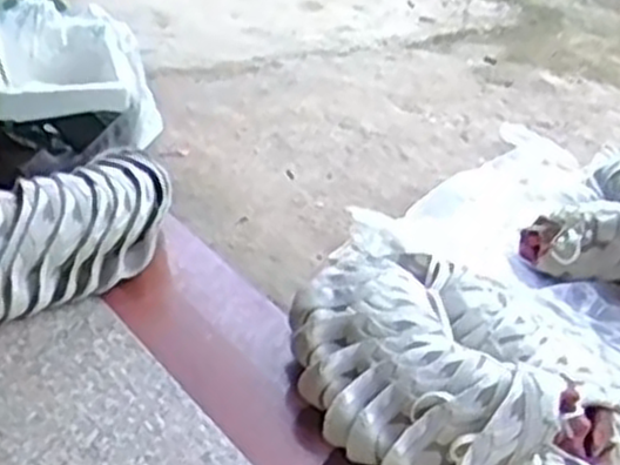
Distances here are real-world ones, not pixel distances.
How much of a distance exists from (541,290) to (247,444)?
2.021 ft

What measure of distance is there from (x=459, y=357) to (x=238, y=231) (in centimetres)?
59.0

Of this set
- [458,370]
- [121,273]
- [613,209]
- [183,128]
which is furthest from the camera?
[183,128]

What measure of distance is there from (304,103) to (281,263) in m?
0.812

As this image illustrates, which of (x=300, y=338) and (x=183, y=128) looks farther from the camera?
(x=183, y=128)

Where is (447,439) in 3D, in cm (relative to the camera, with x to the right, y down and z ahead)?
(16.1, 24.2, 107.8)

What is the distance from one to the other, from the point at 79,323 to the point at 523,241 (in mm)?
829

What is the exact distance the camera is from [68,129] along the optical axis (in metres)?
1.664

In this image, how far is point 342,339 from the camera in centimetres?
122.2

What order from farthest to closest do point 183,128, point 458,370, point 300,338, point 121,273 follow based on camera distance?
point 183,128 > point 121,273 > point 300,338 > point 458,370

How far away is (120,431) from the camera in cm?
115.3

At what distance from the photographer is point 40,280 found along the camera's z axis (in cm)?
131.4

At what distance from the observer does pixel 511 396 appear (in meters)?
1.070

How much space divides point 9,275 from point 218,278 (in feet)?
1.078

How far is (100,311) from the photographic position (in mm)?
1344

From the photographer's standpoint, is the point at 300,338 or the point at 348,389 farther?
the point at 300,338

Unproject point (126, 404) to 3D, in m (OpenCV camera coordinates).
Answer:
(-0.242, 0.227, 1.189)

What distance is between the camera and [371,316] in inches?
47.72

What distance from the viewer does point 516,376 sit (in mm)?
1102

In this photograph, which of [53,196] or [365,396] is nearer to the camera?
[365,396]

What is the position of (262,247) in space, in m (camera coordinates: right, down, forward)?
(-0.084, 0.026, 1.591)

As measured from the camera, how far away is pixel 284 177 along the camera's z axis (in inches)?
72.59

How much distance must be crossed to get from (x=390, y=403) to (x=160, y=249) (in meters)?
0.536
